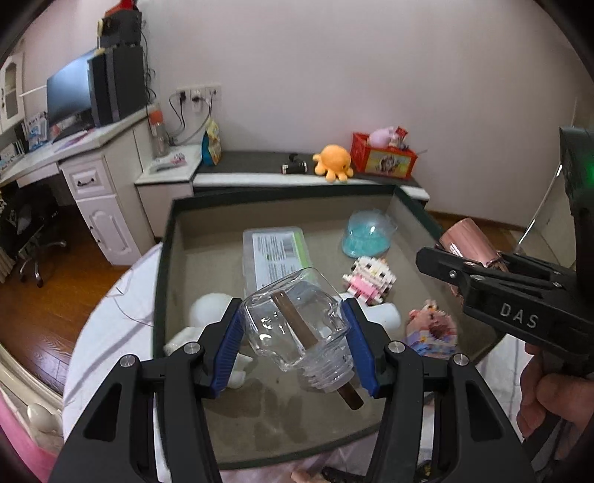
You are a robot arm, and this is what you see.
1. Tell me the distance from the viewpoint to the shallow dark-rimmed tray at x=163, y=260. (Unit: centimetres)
About 16.3 centimetres.
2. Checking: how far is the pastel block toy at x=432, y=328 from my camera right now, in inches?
About 6.5 inches.
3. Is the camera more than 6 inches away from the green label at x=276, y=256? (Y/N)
Y.
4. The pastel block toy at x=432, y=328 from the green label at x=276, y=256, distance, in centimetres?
About 15.6 centimetres.
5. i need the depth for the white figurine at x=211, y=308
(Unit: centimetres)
About 14.3 centimetres.
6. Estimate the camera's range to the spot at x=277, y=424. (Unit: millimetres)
About 127 millimetres.
